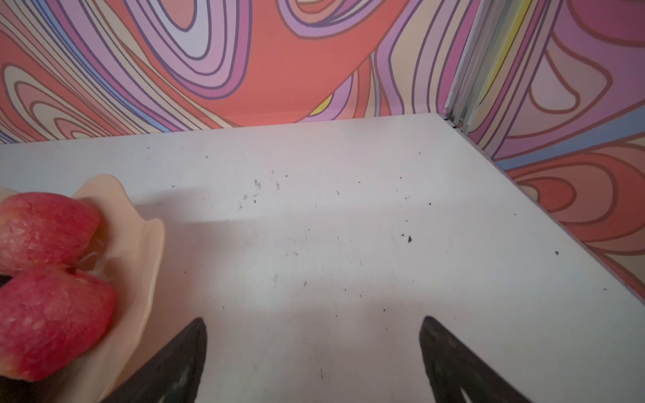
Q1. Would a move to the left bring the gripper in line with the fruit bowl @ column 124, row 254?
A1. yes

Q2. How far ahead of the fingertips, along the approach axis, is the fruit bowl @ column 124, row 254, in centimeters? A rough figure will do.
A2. 8

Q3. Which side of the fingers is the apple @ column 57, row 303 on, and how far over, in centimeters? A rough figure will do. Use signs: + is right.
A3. -14

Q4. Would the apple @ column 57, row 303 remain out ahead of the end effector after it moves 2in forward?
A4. no

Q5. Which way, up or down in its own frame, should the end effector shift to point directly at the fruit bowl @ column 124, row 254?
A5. down

